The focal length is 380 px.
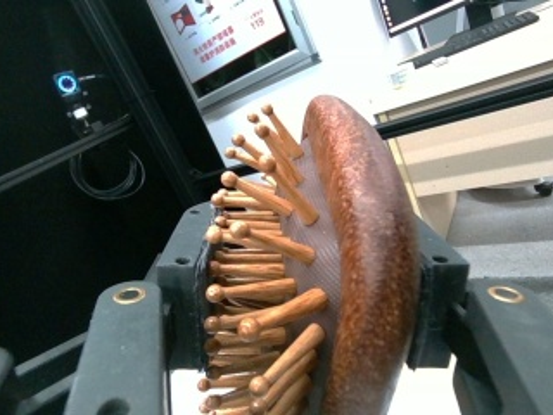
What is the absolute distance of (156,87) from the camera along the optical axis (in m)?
1.381

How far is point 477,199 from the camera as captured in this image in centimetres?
178.9

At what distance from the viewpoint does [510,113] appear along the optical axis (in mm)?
1132

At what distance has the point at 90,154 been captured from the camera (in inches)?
53.38

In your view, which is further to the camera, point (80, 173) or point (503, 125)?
point (80, 173)

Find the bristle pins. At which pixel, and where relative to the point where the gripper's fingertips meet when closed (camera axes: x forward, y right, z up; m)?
(244,286), offset (-0.026, -0.012, -0.012)

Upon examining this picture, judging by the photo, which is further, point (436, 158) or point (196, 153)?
point (196, 153)

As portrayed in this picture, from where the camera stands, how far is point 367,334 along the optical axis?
64 mm

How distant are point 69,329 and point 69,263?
8.73 inches

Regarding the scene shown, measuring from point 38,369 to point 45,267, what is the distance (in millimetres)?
1359

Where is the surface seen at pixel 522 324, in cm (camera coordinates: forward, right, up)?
(6.7, 4.3, -2.0)

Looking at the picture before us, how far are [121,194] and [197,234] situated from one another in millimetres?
1449

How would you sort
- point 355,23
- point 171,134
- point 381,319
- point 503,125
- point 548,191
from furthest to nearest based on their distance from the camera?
1. point 548,191
2. point 171,134
3. point 355,23
4. point 503,125
5. point 381,319

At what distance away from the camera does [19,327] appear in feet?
3.731

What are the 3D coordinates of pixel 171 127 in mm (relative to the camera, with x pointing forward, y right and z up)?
(1441, -406, 312)

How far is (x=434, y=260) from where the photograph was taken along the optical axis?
84 mm

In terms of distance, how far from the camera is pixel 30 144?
3.941 feet

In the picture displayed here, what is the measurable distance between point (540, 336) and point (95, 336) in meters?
0.075
